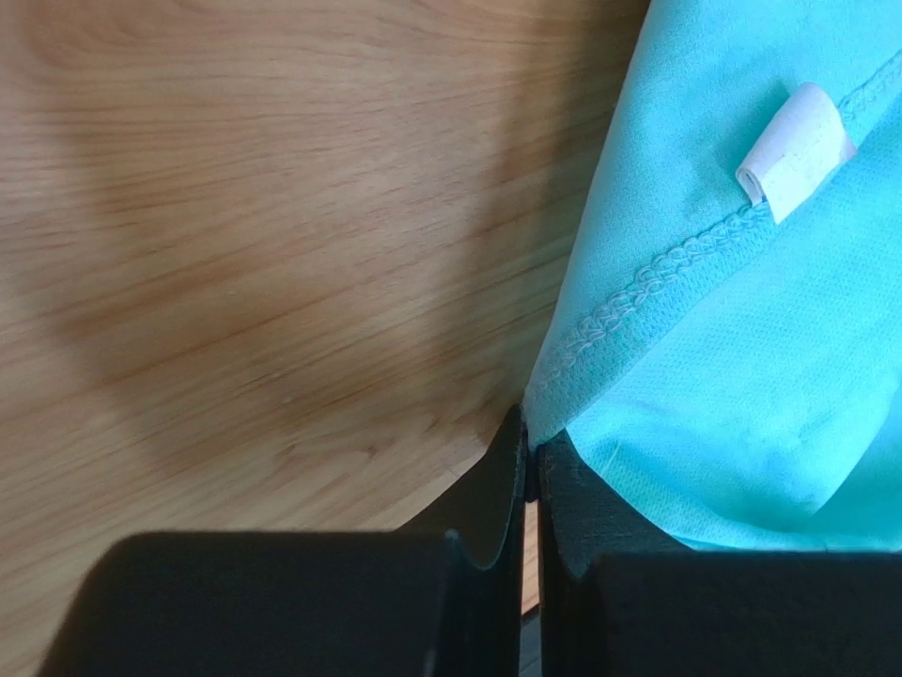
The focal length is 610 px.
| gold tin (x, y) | gold tin not visible |
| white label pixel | <795, 148> |
